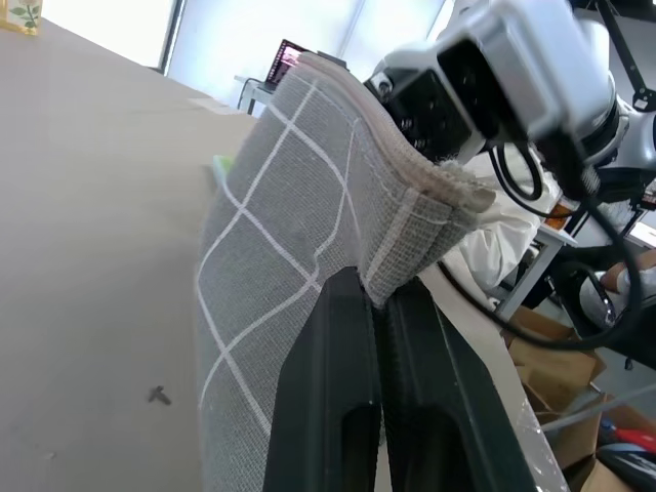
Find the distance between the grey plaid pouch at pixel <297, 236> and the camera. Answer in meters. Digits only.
0.133
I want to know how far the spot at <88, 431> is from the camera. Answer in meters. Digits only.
0.119
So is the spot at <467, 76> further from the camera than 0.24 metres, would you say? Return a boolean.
False
